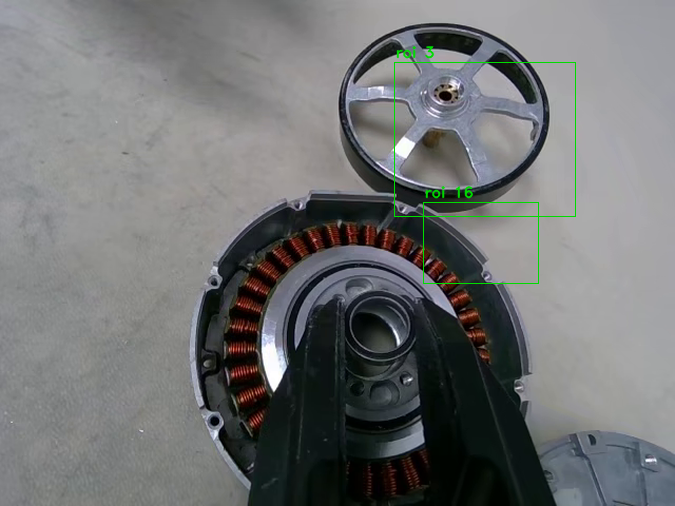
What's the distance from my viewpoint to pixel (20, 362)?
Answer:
10.9 cm
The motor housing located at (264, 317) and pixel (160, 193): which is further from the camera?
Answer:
pixel (160, 193)
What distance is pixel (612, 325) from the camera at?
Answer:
15.1 cm
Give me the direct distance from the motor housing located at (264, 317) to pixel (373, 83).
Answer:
12.2 cm
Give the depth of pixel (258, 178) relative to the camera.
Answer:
15.2 cm
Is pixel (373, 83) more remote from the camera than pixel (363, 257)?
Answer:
yes
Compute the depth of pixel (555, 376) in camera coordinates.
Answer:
13.6 cm
